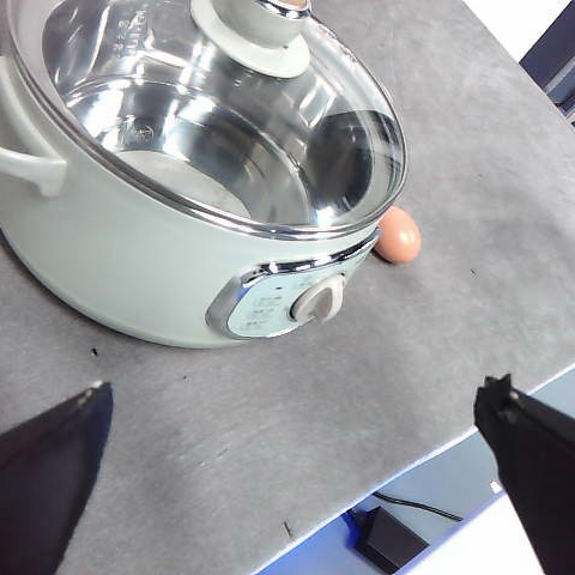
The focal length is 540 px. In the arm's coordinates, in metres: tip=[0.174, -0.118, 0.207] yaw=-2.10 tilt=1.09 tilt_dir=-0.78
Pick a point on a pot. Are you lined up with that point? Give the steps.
Pot: pixel (146, 240)
Going straight down, the gripper lands at: (124, 572)
Offset right in the picture ~ -0.036 m (as if seen from straight overhead; perspective puts the point's pixel right of the landing spot)
Offset up in the picture ~ 0.121 m
Picture right, in the arm's axes = (cos(yaw), sin(yaw)) = (cos(-2.10), sin(-2.10)) = (-0.505, -0.863)
Picture up, in the arm's axes = (-sin(yaw), cos(yaw)) = (0.863, -0.505)
Move = offset right * picture right + offset up * picture up = -0.036 * (-0.505, -0.863) + 0.121 * (0.863, -0.505) = (0.123, -0.030) m
New position = tip + move = (0.174, -0.118) + (0.123, -0.030) = (0.297, -0.148) m
Length of the move = sqrt(0.123**2 + (-0.030)**2) = 0.127 m
Lined up (within 0.02 m)? 0.127 >= 0.02, so no
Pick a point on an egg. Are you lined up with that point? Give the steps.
Egg: pixel (397, 235)
Going straight down, the gripper lands at: (124, 572)
Offset right in the picture ~ 0.185 m
Offset up in the picture ~ 0.291 m
Picture right, in the arm's axes = (cos(yaw), sin(yaw)) = (cos(-2.10), sin(-2.10)) = (-0.505, -0.863)
Picture up, in the arm's axes = (-sin(yaw), cos(yaw)) = (0.863, -0.505)
Move = offset right * picture right + offset up * picture up = 0.185 * (-0.505, -0.863) + 0.291 * (0.863, -0.505) = (0.158, -0.307) m
New position = tip + move = (0.174, -0.118) + (0.158, -0.307) = (0.332, -0.425) m
Length of the move = sqrt(0.158**2 + (-0.307)**2) = 0.345 m
Lined up (within 0.02 m)? 0.345 >= 0.02, so no
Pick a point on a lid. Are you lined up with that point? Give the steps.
Lid: pixel (218, 108)
Going straight down, the gripper lands at: (124, 572)
Offset right in the picture ~ -0.005 m (as if seen from straight overhead; perspective puts the point's pixel right of the landing spot)
Offset up in the picture ~ 0.296 m
Picture right, in the arm's axes = (cos(yaw), sin(yaw)) = (cos(-2.10), sin(-2.10)) = (-0.505, -0.863)
Picture up, in the arm's axes = (-sin(yaw), cos(yaw)) = (0.863, -0.505)
Move = offset right * picture right + offset up * picture up = -0.005 * (-0.505, -0.863) + 0.296 * (0.863, -0.505) = (0.258, -0.145) m
New position = tip + move = (0.174, -0.118) + (0.258, -0.145) = (0.432, -0.263) m
Length of the move = sqrt(0.258**2 + (-0.145)**2) = 0.296 m
Lined up (within 0.02 m)? 0.296 >= 0.02, so no
